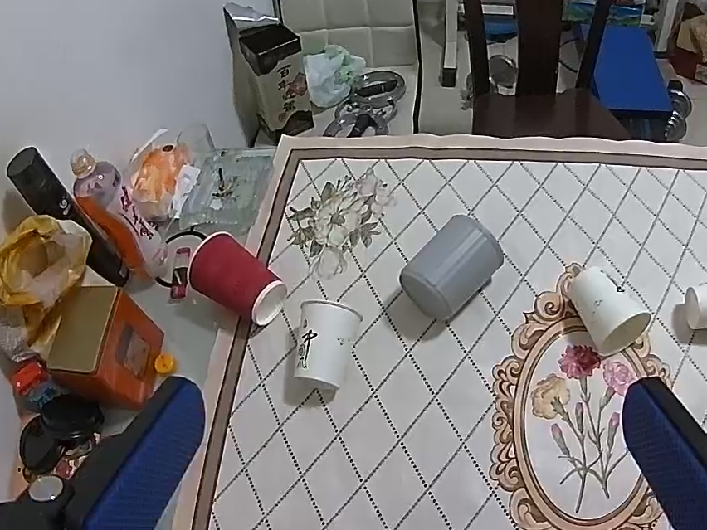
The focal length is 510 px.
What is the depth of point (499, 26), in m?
2.21
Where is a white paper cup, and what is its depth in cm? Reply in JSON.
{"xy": [611, 313], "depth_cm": 52.3}
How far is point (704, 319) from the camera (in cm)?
53.1
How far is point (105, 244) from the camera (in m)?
0.61
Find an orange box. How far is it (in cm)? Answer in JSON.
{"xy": [104, 347], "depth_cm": 48.6}
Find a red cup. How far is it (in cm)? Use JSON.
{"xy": [229, 276], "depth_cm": 58.7}
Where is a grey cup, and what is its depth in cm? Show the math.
Position in the image: (464, 254)
Opposite edges: (416, 303), (488, 231)
Span in pixels = √((488 − 416)² + (303 − 231)²) = 102 px
Real span ≈ 11.7 cm
Depth = focal length × real span / span in pixels = 510 × 11.7 / 102 = 58.5 cm
